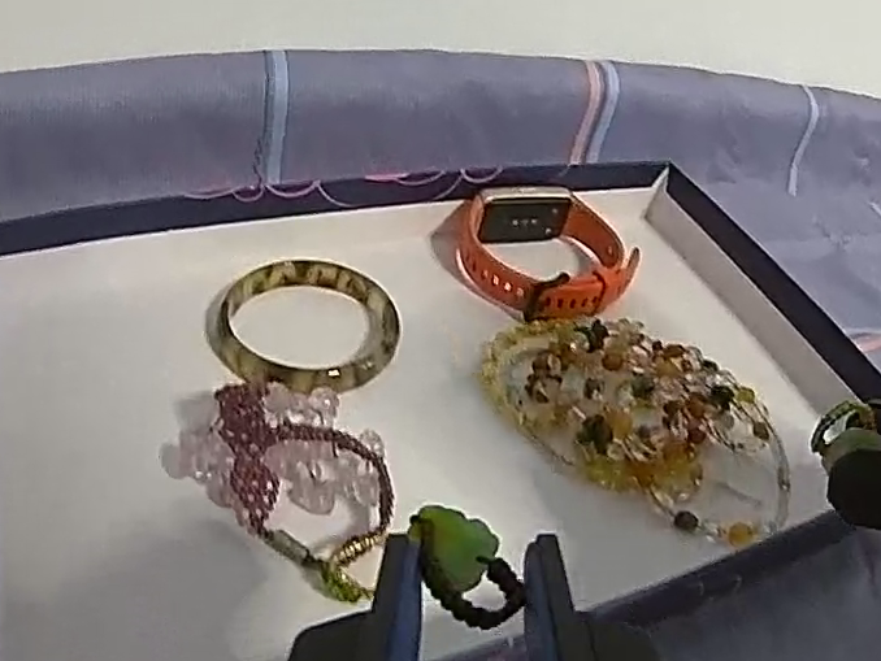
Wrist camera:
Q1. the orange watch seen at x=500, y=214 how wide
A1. 70 mm.

